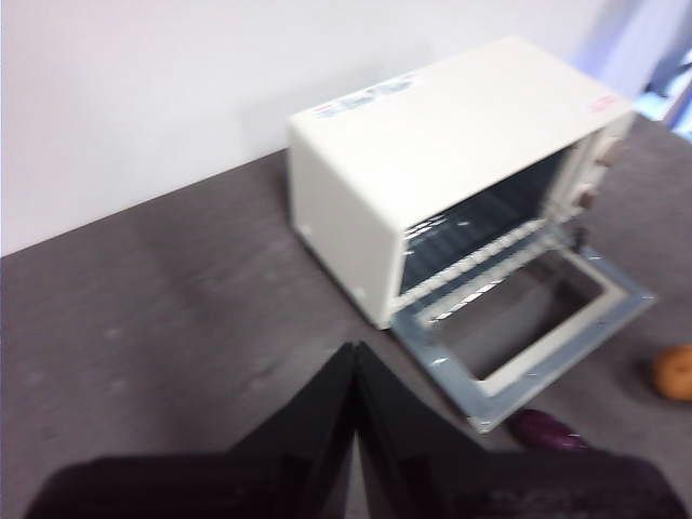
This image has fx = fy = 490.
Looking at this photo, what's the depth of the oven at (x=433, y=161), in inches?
Depth: 20 inches.
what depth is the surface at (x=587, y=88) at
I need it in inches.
It's roughly 23 inches from the lens.
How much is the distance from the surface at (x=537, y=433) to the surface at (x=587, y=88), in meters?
About 0.40 meters apart.
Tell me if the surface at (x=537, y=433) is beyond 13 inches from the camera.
Yes.
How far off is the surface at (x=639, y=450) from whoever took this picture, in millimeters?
Looks like 526 millimeters.
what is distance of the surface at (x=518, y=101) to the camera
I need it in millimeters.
569 millimeters from the camera.
